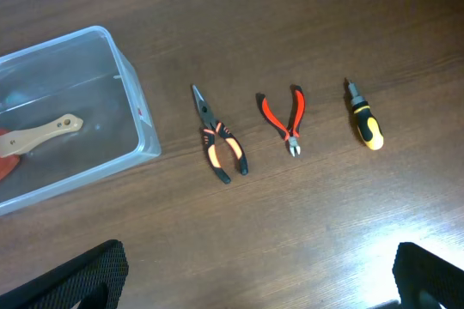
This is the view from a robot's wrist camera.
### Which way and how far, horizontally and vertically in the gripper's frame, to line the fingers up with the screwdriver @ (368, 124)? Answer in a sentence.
The sideways and vertical offset from the gripper's axis to the screwdriver @ (368, 124) is 0.163 m to the right and 0.065 m down.

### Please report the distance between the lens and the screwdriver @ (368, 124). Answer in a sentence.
The photo places the screwdriver @ (368, 124) at a depth of 0.425 m.

